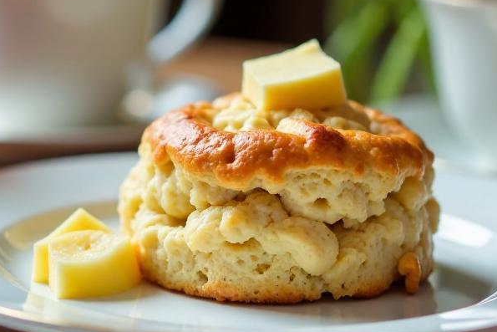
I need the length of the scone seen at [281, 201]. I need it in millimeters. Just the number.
80
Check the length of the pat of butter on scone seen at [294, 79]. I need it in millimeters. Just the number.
27
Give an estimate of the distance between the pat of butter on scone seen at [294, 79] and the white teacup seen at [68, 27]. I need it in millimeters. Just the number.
186
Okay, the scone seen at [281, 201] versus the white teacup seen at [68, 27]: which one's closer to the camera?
scone
